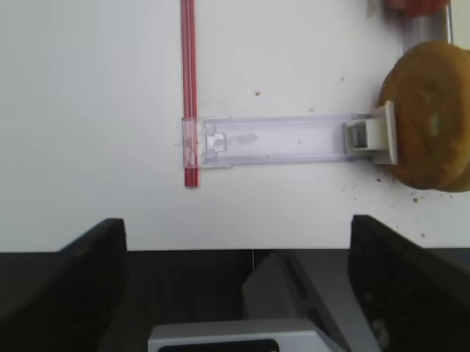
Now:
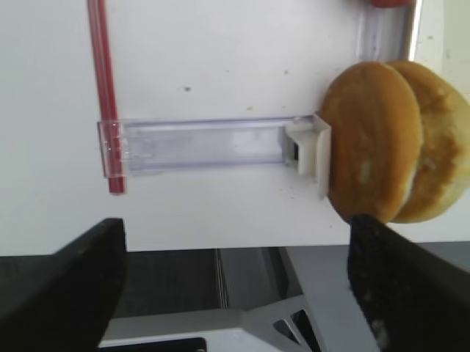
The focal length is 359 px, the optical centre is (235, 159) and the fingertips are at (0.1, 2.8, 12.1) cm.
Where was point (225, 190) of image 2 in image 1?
[291, 186]
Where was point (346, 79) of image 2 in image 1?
[400, 64]
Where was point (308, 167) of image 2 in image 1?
[378, 138]
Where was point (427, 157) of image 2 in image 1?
out of view
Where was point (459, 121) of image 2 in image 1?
out of view
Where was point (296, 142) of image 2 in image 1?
[363, 121]
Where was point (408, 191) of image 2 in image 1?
out of view
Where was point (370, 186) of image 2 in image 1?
[442, 134]
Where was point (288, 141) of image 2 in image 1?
[351, 131]
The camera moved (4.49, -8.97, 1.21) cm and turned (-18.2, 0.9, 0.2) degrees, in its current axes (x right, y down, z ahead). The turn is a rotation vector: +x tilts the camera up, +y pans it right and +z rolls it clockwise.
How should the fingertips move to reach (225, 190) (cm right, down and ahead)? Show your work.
In image 1: (291, 186)
Lens distortion: small
Without the rotation = (291, 186) rotated by (18.2, -0.9, -0.2) degrees = (287, 70)
Shift in y = 70 - 190 = -120 px
Pixels from centre = 70 - 159 = -89 px
Depth = (focal length * move down - pixels from centre * move ahead) / shift = (359 * (-8.97) - (-89) * 1.21) / (-120) = (-3220.23 - (-107.69)) / (-120) = -3112.54 / (-120) = 25.9 cm
Right of the camera = (x - centre x) * depth / focal length = (225 - 235) * 25.9 / 359 = -0.7 cm
Down from the camera = (y - centre y) * depth / focal length = (190 - 159) * 25.9 / 359 = 2.2 cm
From the fingertips = (right, down, depth) - fingertips = (-0.7, 2.2, 25.9) - (0.1, 2.8, 12.1) = (-0.8, -0.6, 13.8) cm
Between the fingers? no
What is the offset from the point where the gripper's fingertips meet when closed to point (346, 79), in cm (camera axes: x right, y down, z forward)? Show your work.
In image 1: (400, 64)
Lens distortion: small
Without the rotation = (400, 64) rotated by (18.2, -0.9, -0.2) degrees = (417, -74)
Shift in y = -74 - 79 = -153 px
Pixels from centre = -74 - 159 = -233 px
Depth = (focal length * move down - pixels from centre * move ahead) / shift = (359 * (-8.97) - (-233) * 1.21) / (-153) = (-3220.23 - (-281.93)) / (-153) = -2938.3 / (-153) = 19.2 cm
Right of the camera = (x - centre x) * depth / focal length = (346 - 235) * 19.2 / 359 = 5.9 cm
Down from the camera = (y - centre y) * depth / focal length = (79 - 159) * 19.2 / 359 = -4.3 cm
From the fingertips = (right, down, depth) - fingertips = (5.9, -4.3, 19.2) - (0.1, 2.8, 12.1) = (5.8, -7.1, 7.1) cm
Between the fingers? no
